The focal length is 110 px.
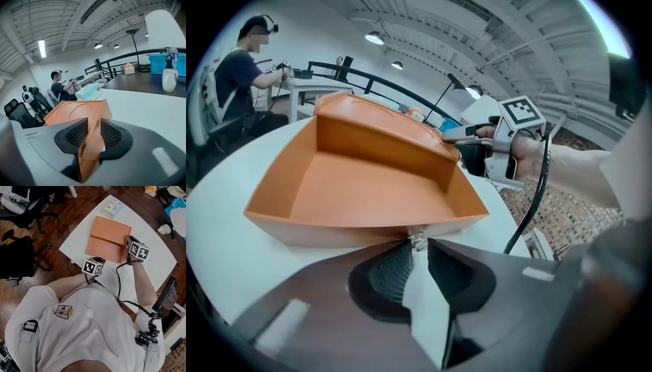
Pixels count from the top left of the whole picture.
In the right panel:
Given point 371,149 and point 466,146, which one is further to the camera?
point 466,146

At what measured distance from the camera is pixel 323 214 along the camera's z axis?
0.286 feet

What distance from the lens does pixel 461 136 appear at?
0.19m

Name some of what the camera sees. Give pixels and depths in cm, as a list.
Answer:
- raised lid (383, 127): 13.8 cm

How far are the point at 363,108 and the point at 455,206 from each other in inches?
9.27

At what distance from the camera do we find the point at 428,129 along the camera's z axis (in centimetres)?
25.2

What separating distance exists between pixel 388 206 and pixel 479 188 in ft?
1.24

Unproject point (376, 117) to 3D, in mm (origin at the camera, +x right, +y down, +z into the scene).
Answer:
(-65, -104, 147)

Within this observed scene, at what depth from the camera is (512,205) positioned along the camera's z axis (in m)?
1.61

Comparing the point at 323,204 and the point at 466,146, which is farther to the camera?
the point at 466,146

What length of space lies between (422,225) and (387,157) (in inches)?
4.64

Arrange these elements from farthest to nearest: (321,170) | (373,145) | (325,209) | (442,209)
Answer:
(442,209), (373,145), (321,170), (325,209)

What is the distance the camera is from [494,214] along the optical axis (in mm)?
320

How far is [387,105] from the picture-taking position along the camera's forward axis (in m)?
0.25

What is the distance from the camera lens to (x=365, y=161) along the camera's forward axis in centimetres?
16.1

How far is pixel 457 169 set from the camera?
0.21 metres

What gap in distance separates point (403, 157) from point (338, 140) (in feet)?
0.33

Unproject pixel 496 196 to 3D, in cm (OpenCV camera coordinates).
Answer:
(38.8, 5.2, 48.3)
